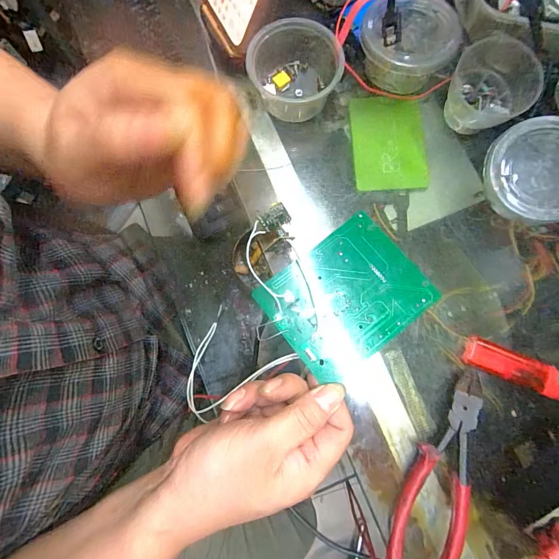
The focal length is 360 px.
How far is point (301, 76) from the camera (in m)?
0.286
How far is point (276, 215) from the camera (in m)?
0.274
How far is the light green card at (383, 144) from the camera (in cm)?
35.2
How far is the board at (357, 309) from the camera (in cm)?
27.3
